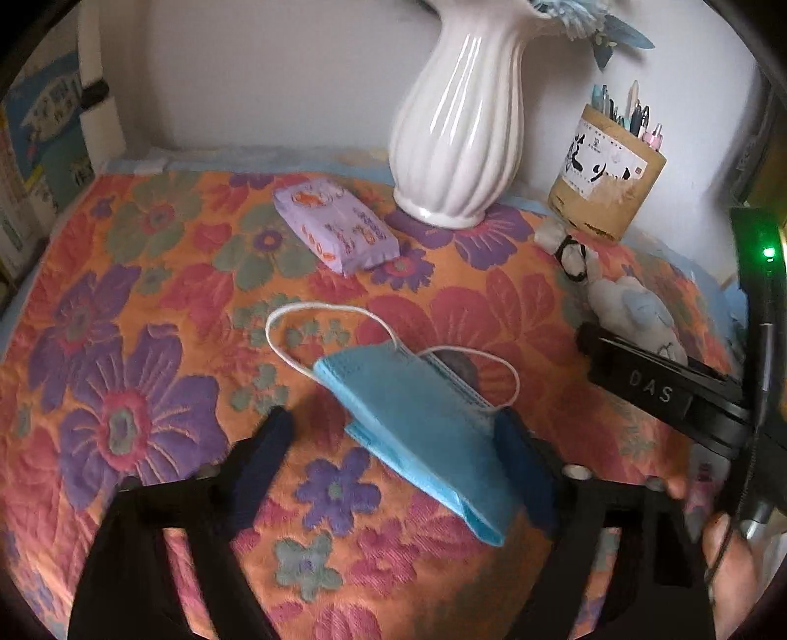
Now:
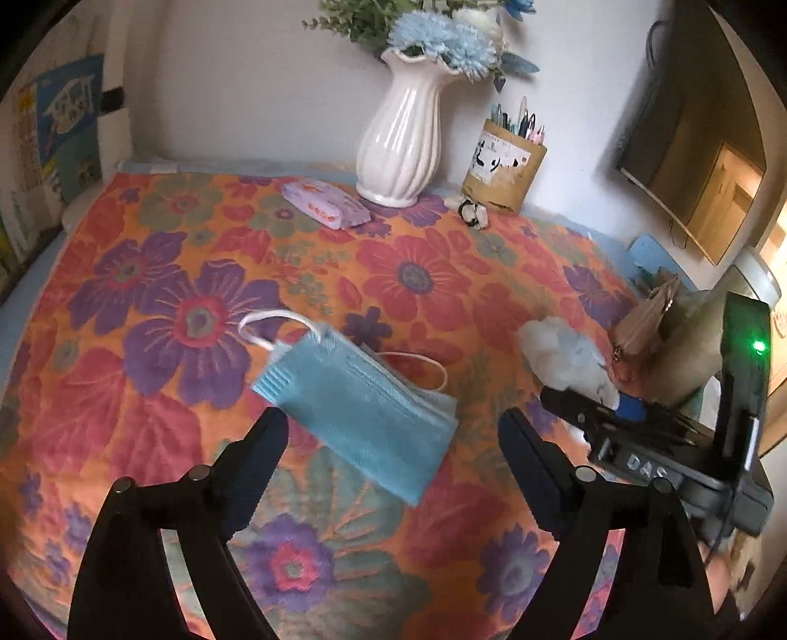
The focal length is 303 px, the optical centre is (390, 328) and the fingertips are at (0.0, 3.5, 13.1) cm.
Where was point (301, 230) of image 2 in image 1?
[282, 273]
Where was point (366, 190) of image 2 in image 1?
[405, 199]
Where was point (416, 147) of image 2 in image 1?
[483, 133]
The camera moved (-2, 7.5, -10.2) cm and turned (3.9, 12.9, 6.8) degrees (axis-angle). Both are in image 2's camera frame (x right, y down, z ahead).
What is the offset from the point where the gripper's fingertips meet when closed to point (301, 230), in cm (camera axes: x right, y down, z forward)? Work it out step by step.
In image 1: (282, 273)
Lens distortion: small
Corrected for the turn = (282, 273) rotated by (-3.9, -12.9, -6.8) degrees = (193, 308)
Disparity in x = 193 − 301 = -108 px
Pixels from centre = 193 − 390 = -197 px
Depth = (focal length × move right − pixels from centre × move ahead) ÷ disparity = (303 × (-2) − (-197) × (-10.2)) ÷ (-108) = (-606 − 2009.4) ÷ (-108) = -2615.4 ÷ (-108) = 24.2 cm
Right of the camera ≈ -7.6 cm
Down from the camera ≈ -8.5 cm
Offset = (right, down, depth) − fingertips = (-7.6, -8.5, 24.2) − (0.0, 3.5, 13.1) = (-7.6, -12.0, 11.1) cm
Is that point where the fingertips would close? no
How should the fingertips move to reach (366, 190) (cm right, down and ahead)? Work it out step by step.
In image 1: (405, 199)
Lens distortion: small
Corrected for the turn = (405, 199) rotated by (-3.9, -12.9, -6.8) degrees = (323, 224)
Disparity in x = 323 − 366 = -43 px
Pixels from centre = 323 − 390 = -67 px
Depth = (focal length × move right − pixels from centre × move ahead) ÷ disparity = (303 × (-2) − (-67) × (-10.2)) ÷ (-43) = (-606 − 683.4) ÷ (-43) = -1289.4 ÷ (-43) = 30.0 cm
Right of the camera ≈ -2.5 cm
Down from the camera ≈ -14.8 cm
Offset = (right, down, depth) − fingertips = (-2.5, -14.8, 30.0) − (0.0, 3.5, 13.1) = (-2.5, -18.3, 16.9) cm
Is that point where the fingertips would close? no
